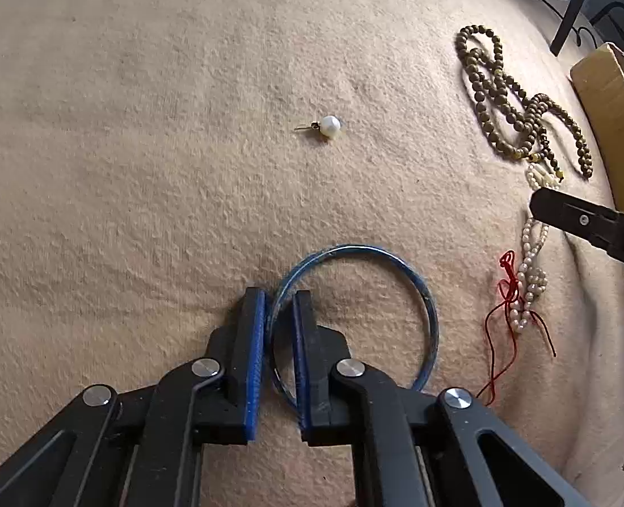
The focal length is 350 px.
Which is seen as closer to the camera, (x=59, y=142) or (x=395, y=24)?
(x=59, y=142)

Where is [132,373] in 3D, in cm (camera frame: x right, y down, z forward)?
(-5.8, 4.2, 10.0)

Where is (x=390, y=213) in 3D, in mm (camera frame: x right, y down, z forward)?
(33, -16, 142)

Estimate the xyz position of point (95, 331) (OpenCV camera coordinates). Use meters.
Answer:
(-0.071, 0.028, 0.099)

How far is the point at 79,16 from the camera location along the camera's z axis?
0.365 ft

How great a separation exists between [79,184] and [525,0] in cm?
47.9

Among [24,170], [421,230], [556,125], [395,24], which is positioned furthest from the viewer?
[556,125]

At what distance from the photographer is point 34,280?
0.092 metres

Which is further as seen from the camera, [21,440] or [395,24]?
[395,24]

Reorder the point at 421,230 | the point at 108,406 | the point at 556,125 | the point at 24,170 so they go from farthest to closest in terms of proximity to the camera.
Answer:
1. the point at 556,125
2. the point at 421,230
3. the point at 24,170
4. the point at 108,406

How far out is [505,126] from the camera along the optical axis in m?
0.184

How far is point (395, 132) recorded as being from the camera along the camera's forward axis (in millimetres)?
152

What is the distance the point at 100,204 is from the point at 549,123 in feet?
0.952

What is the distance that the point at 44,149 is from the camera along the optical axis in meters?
0.100

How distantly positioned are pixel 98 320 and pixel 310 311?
0.231 ft

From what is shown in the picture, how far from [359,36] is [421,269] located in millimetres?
125

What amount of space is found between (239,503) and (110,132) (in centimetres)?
14.8

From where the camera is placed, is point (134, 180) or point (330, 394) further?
point (134, 180)

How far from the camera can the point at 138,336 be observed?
103 mm

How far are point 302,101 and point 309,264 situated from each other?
7.0cm

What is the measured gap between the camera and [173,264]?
0.111 meters

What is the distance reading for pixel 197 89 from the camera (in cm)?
12.5

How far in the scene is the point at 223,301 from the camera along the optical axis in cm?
11.5
